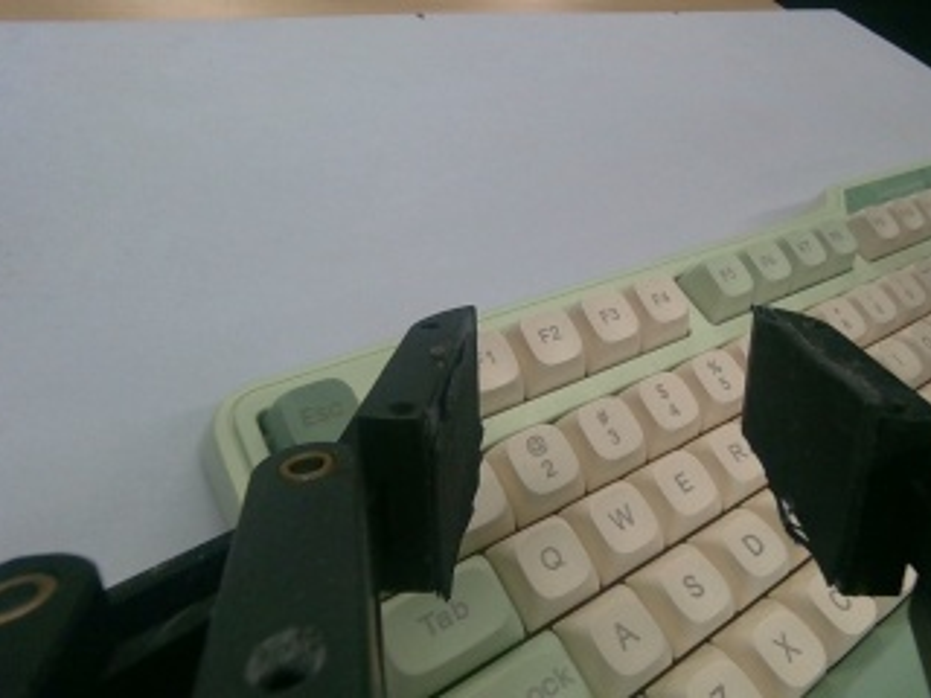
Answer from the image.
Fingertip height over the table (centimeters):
6.8
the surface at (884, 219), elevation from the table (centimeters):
3.9
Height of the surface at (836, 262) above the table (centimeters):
3.4
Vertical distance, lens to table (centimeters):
14.8
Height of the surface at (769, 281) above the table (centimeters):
3.7
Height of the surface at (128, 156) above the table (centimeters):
0.0
